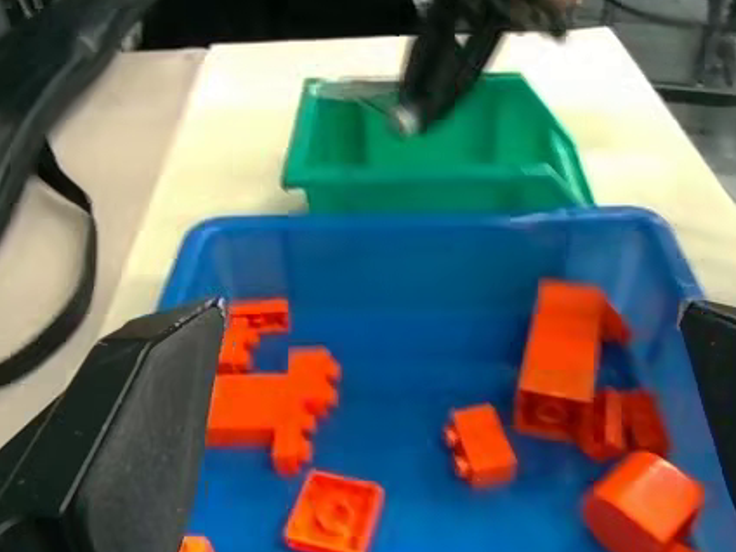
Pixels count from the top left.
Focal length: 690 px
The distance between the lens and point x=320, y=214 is 0.344m.
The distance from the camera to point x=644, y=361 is 0.304m.
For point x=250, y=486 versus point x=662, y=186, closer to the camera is point x=250, y=486.
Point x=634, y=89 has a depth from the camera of 0.550m.
